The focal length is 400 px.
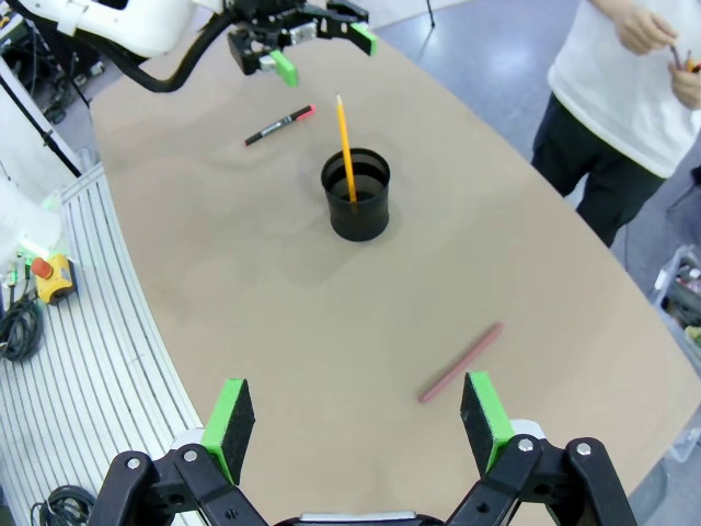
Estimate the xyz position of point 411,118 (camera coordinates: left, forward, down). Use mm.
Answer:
(-100, 620, -256)

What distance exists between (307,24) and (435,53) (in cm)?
209.0

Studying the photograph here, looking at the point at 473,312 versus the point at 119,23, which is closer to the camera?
the point at 119,23

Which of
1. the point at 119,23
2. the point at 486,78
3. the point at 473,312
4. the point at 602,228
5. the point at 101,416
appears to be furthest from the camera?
the point at 486,78

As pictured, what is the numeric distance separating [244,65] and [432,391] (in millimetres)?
410

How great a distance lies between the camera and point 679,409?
0.402m

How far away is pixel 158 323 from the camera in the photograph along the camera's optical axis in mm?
511

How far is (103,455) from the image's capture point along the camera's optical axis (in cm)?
56.4

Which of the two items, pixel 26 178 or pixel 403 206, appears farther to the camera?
pixel 26 178

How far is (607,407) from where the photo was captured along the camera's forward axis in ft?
1.384

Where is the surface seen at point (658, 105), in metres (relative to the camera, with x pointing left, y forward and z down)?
(-0.549, 0.507, -0.299)

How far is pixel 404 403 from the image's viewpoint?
1.479 feet

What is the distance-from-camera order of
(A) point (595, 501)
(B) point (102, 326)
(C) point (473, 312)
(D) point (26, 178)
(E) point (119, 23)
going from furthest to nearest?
1. (D) point (26, 178)
2. (B) point (102, 326)
3. (C) point (473, 312)
4. (E) point (119, 23)
5. (A) point (595, 501)

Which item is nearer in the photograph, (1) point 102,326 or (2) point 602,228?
(1) point 102,326

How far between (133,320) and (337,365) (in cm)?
43.1

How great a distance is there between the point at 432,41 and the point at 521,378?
2327 millimetres

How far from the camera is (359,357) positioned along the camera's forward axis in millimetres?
477

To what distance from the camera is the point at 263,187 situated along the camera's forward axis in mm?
585

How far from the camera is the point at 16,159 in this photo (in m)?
1.350

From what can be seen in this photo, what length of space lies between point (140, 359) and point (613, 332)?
0.759 meters

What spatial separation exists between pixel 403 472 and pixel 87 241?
776mm

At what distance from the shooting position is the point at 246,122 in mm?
644

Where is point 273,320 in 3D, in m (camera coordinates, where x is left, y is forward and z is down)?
(0.100, 0.502, 0.060)
